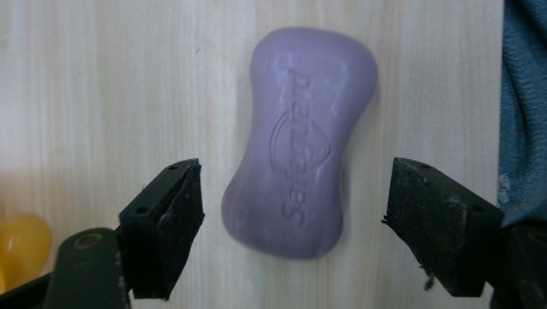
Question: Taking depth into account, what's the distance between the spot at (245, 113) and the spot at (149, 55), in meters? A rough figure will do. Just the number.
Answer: 0.06

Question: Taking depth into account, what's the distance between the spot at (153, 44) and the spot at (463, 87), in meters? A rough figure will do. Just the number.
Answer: 0.15

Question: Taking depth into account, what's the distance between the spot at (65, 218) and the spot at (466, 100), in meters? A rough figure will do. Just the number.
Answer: 0.21

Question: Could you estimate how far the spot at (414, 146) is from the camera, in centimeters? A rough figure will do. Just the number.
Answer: 13

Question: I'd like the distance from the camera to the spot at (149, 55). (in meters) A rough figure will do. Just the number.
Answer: 0.14

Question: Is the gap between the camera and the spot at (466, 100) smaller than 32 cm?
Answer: Yes

